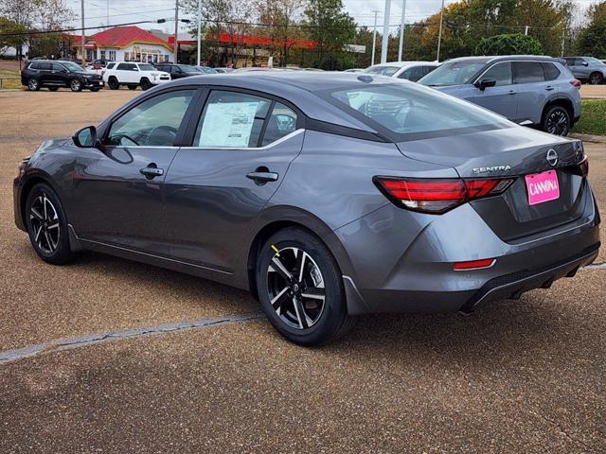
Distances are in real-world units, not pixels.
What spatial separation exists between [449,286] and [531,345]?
0.98 m

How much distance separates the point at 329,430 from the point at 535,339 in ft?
5.48

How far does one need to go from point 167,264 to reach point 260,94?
1.33 m

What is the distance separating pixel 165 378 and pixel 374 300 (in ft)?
3.83

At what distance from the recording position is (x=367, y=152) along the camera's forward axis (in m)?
3.65

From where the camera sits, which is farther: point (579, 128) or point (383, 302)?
point (579, 128)

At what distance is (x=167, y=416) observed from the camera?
3.22 meters

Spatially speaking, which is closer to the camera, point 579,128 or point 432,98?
point 432,98

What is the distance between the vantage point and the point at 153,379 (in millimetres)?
3594

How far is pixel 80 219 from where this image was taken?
5.23 m

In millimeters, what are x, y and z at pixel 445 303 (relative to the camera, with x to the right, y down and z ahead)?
(710, 380, 3439)

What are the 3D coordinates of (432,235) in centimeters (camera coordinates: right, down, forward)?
(63, 4, 336)

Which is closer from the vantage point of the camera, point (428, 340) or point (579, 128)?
point (428, 340)

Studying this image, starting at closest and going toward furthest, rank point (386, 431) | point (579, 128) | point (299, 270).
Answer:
1. point (386, 431)
2. point (299, 270)
3. point (579, 128)

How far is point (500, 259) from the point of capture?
11.3ft

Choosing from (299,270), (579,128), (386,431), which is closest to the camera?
(386,431)

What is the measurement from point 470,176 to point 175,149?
2.08 meters

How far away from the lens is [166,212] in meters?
4.54

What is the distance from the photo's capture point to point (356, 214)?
3.55 m

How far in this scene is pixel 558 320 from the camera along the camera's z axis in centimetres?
446

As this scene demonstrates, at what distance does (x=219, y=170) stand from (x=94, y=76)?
3727cm

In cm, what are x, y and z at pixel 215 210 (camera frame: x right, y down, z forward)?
(-54, -10, 422)

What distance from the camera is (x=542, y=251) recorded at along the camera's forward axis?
3.62 m
